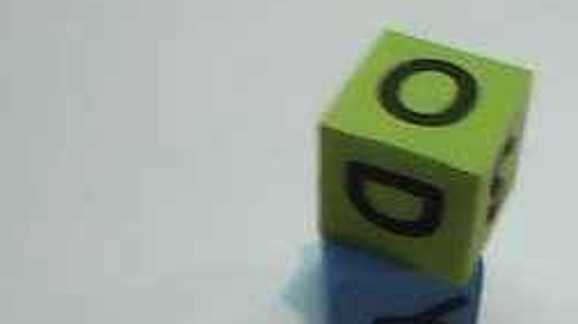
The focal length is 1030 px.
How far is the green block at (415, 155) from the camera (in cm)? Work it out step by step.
Physical size: about 6.7 cm
Edges: (383, 253), (452, 48)
Size in pixels = sqrt((452 - 383)^2 + (253 - 48)^2) = 216 px
Distance from the camera = focal length * physical size / size in pixels = 1030 * 6.7 / 216 = 31.9 cm
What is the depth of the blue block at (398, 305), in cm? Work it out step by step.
Physical size: about 5.0 cm
Edges: (325, 305), (478, 305)
Size in pixels = 478 - 325 = 153 px
Distance from the camera = focal length * physical size / size in pixels = 1030 * 5.0 / 153 = 33.7 cm
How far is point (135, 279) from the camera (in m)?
0.384
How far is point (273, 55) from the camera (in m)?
0.480
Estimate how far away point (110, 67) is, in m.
0.473
